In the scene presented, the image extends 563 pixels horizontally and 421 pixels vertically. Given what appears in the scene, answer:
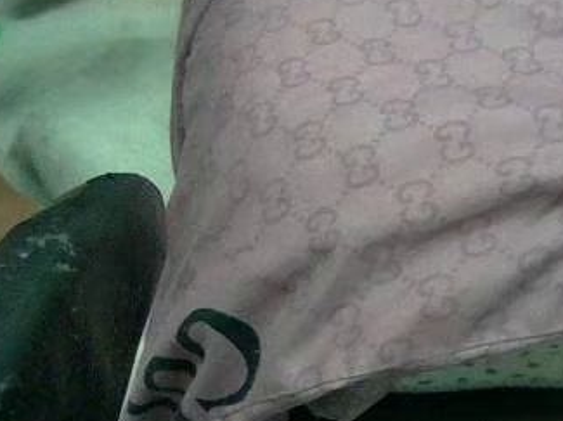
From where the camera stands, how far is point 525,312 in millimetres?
230

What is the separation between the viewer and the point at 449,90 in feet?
0.803

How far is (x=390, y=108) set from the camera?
9.68 inches

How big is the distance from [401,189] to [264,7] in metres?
0.116

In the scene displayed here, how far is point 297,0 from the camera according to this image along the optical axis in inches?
11.54

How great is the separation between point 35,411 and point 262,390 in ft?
0.662

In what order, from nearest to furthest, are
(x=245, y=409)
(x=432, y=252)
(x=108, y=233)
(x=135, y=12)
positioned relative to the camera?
(x=108, y=233) < (x=432, y=252) < (x=245, y=409) < (x=135, y=12)

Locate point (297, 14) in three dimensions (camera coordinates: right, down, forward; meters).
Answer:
(0.007, -0.081, 0.288)

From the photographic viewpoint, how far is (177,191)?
0.296 m

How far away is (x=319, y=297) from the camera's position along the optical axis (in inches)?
9.51

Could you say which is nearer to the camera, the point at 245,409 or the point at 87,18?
the point at 245,409

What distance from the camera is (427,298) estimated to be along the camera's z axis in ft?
0.766

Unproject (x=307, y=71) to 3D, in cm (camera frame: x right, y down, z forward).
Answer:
(1.0, -5.3, 26.6)

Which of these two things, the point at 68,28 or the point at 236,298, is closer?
the point at 236,298

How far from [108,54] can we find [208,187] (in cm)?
69.7

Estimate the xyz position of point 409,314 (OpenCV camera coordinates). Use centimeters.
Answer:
(4.3, 3.5, 23.6)

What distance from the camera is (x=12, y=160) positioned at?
2.814ft

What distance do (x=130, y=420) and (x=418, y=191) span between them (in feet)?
0.586

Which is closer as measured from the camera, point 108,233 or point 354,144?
point 108,233

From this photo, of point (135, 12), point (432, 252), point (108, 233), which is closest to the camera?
point (108, 233)

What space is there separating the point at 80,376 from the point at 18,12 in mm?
1012

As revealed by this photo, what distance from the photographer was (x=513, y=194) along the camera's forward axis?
0.722 feet

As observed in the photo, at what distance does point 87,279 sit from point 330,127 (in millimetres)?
184
